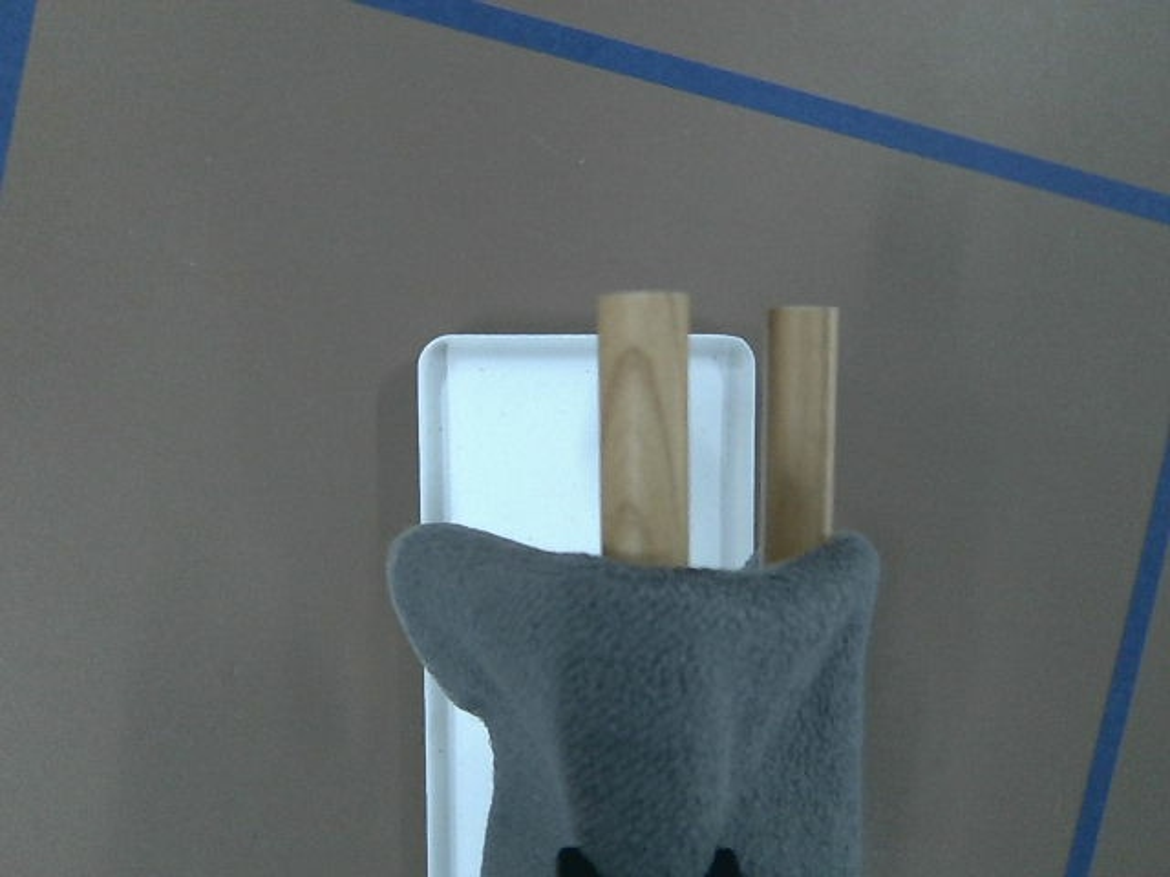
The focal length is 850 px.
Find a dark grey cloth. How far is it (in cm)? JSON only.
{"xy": [668, 711], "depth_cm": 11.6}
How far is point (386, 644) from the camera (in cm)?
28.8
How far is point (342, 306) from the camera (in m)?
0.28
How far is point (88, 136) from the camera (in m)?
0.26
